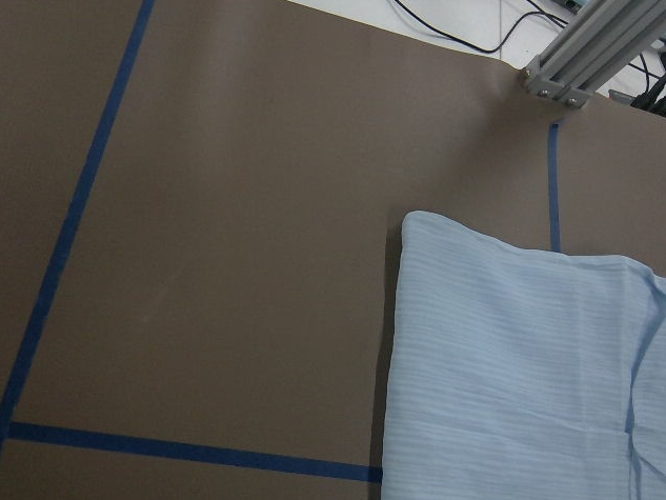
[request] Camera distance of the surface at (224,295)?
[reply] 14.0 in.
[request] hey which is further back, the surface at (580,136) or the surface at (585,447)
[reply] The surface at (580,136).
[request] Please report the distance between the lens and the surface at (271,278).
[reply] 14.5 in.
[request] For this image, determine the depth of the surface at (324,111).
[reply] 17.1 in.
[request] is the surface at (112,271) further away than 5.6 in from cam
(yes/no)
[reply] Yes.
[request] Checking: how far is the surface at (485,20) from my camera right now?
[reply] 26.6 in.
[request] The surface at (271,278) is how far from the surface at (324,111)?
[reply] 6.4 in.
